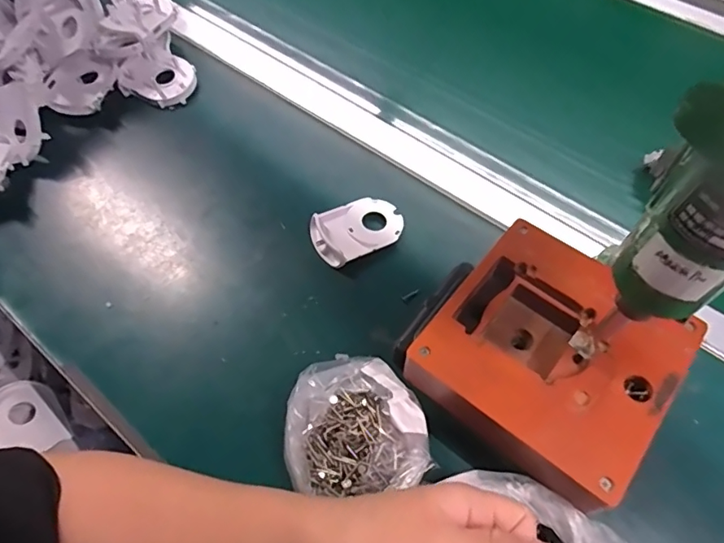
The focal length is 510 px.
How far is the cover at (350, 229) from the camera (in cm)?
47.9
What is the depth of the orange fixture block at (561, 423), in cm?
37.5
